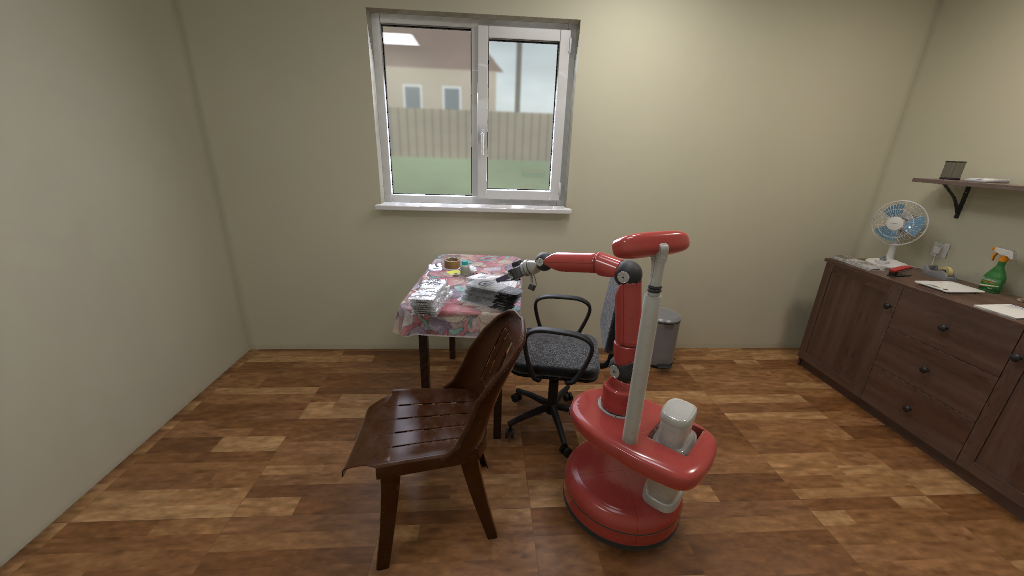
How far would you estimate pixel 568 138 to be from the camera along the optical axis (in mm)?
2561

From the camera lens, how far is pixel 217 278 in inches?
97.07

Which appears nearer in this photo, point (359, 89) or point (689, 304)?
point (359, 89)

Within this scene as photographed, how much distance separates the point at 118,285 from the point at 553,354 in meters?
2.031

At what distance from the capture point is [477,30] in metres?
2.316

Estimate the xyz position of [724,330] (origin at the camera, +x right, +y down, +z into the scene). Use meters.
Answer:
(1.627, 0.325, 3.019)

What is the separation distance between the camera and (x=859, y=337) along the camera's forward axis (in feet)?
7.818

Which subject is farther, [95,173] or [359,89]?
[359,89]

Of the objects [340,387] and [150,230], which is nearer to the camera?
[150,230]

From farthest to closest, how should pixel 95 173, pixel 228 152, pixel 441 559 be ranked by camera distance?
pixel 228 152 → pixel 95 173 → pixel 441 559

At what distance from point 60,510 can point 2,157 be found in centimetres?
134.4

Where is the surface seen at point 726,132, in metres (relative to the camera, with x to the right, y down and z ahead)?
(1.371, -0.994, 2.522)

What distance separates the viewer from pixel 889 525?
5.363 ft

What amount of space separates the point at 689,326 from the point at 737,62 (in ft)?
5.780

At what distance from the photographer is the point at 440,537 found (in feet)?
4.991

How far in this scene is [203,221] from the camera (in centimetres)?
233.8

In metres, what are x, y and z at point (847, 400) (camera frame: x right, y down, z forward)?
(2.096, 0.703, 2.464)

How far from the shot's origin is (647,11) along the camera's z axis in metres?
2.265

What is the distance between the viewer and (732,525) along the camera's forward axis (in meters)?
1.611

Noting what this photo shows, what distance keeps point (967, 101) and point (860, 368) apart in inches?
63.04

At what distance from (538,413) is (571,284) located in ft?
3.409

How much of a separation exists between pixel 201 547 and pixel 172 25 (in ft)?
8.280

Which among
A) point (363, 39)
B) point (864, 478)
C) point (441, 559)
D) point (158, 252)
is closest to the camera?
point (441, 559)
